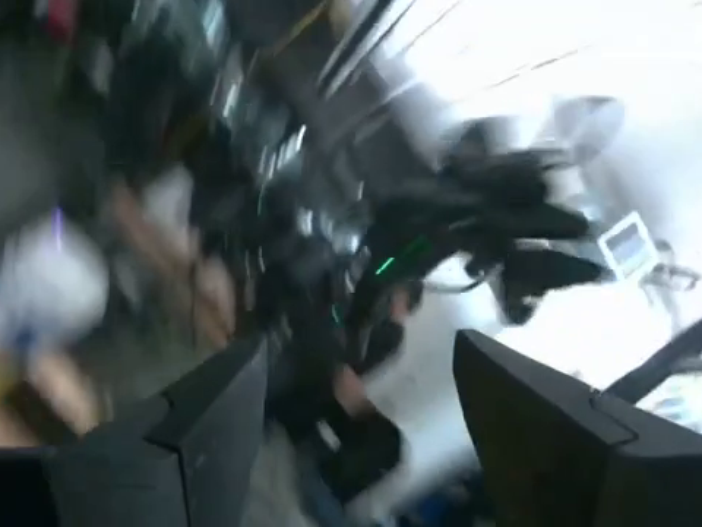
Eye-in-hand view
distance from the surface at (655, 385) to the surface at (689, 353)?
Somewhere around 7.3 centimetres.
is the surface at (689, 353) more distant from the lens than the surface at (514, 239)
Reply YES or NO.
YES.
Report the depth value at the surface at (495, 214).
The depth is 37.8 centimetres.
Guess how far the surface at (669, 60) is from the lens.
Somewhere near 219.3 centimetres.
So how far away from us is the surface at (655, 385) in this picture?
It's roughly 73.2 centimetres from the lens.
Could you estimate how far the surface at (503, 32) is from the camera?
259.7 centimetres or so.
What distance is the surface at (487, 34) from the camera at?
262.1 centimetres or so.
